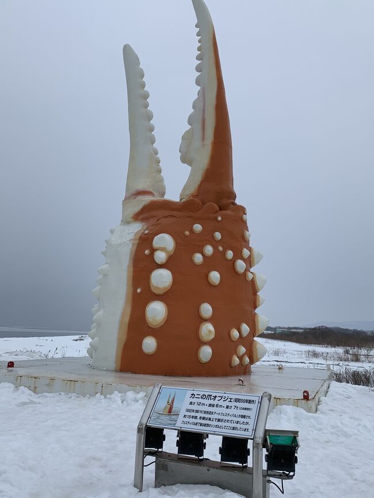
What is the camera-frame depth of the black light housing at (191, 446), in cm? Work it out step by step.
Edges: (176, 442), (205, 447)
Actual span across the view ≈ 19.9 cm
Apparent span = sqrt((205 - 176)^2 + (447 - 442)^2) = 29 px
Focal length ≈ 420 px
Distance = focal length * actual span / apparent span = 420 * 19.9 / 29 = 288.2 cm
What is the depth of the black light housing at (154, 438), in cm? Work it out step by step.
Edges: (156, 427), (156, 450)
Actual span across the view ≈ 15.7 cm
Apparent span = 450 - 427 = 23 px
Distance = focal length * actual span / apparent span = 420 * 15.7 / 23 = 286.7 cm
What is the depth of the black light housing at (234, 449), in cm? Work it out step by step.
Edges: (218, 451), (249, 451)
Actual span across the view ≈ 19.9 cm
Apparent span = 249 - 218 = 31 px
Distance = focal length * actual span / apparent span = 420 * 19.9 / 31 = 269.6 cm
